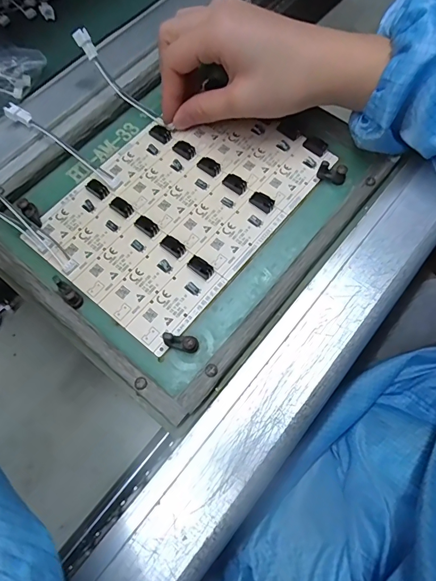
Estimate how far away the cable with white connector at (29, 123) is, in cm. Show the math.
Edge pixels: (6, 107), (120, 185)
True span ≈ 9.9 cm
Span in the image = √((120 - 6)² + (185 - 107)²) = 138 px
Focal length ≈ 400 px
Depth = focal length × true span / span in the image = 400 × 9.9 / 138 = 28.7 cm
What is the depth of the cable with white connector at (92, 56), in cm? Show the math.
Edge pixels: (78, 28), (170, 131)
True span ≈ 10.2 cm
Span in the image = √((170 - 78)² + (131 - 28)²) = 138 px
Depth = focal length × true span / span in the image = 400 × 10.2 / 138 = 29.6 cm
